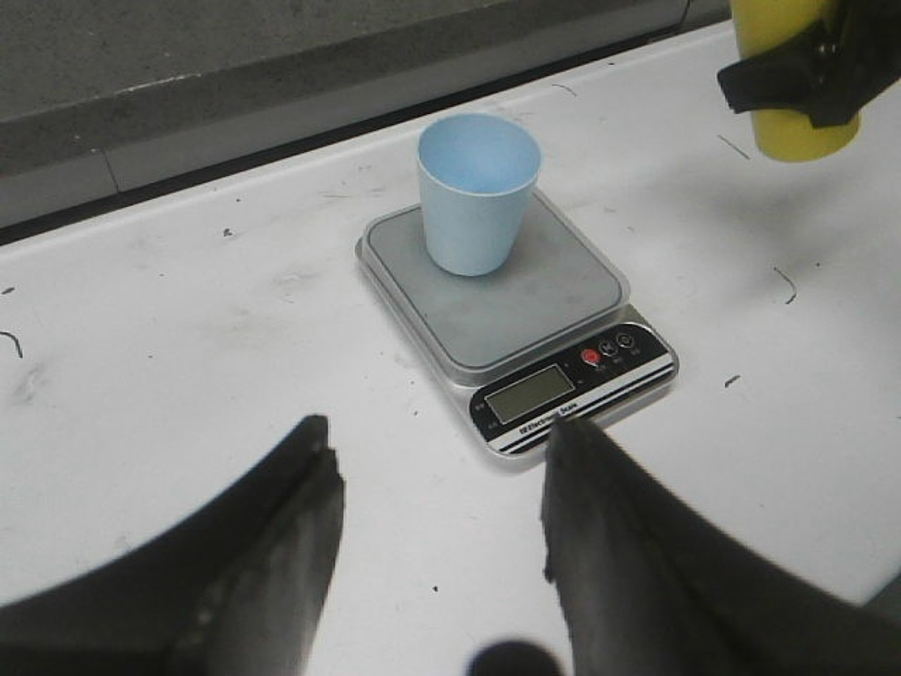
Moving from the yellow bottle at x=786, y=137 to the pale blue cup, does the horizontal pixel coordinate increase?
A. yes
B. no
B
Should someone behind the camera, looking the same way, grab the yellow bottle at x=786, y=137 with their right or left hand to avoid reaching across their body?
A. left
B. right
B
